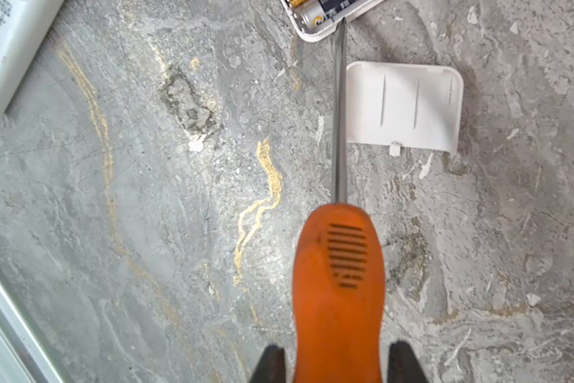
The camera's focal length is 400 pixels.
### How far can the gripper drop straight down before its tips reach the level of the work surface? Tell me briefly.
The tool tip's height over the work surface is 11.0 cm.

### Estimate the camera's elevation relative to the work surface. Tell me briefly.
The lens's height over the work surface is 19.6 cm.

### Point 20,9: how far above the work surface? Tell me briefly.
Point 20,9 is 2.0 cm above the work surface.

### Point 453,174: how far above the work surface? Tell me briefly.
Point 453,174 is 0.0 cm above the work surface.

